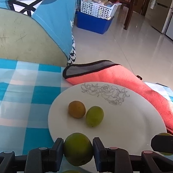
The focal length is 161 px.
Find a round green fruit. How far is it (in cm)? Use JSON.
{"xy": [78, 149], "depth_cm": 13.6}
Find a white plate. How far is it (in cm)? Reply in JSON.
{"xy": [133, 122], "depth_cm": 27.6}
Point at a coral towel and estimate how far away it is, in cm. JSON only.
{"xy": [133, 88], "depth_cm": 33.6}
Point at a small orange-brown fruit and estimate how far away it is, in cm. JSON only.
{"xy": [76, 109], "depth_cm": 25.5}
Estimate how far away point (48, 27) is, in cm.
33.2
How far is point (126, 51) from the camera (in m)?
1.424
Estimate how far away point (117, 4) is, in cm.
145.8
